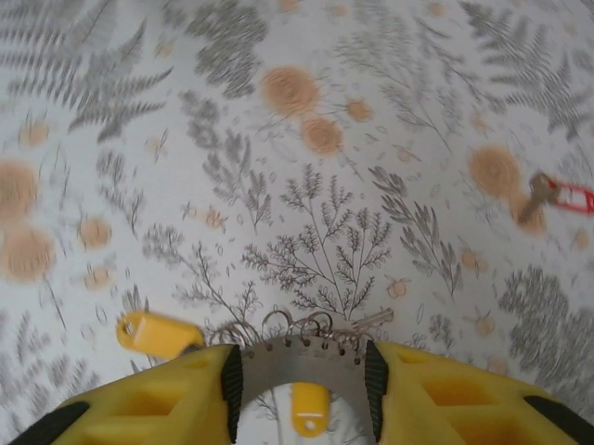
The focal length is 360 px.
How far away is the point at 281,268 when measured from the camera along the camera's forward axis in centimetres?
23.4

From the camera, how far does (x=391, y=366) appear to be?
7.5cm

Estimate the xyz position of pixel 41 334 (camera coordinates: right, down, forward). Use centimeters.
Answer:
(-14.3, 6.2, 19.8)

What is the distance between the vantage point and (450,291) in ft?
0.831

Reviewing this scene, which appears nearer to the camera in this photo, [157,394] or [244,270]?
[157,394]

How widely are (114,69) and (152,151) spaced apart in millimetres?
66

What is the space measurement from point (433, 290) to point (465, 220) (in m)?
0.061

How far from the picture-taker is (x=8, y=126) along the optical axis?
22.0 centimetres

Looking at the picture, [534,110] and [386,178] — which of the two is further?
[534,110]

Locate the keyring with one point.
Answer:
[277, 361]

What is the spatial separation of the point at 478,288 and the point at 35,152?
1.006 ft

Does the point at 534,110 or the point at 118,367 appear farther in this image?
the point at 534,110

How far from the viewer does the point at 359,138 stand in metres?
0.269

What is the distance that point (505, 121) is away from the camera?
301 millimetres

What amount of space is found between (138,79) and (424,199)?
0.219m

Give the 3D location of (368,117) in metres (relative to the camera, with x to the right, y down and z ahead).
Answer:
(0.052, -0.080, 0.275)

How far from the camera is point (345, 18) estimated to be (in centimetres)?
29.4

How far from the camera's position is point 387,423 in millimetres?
75
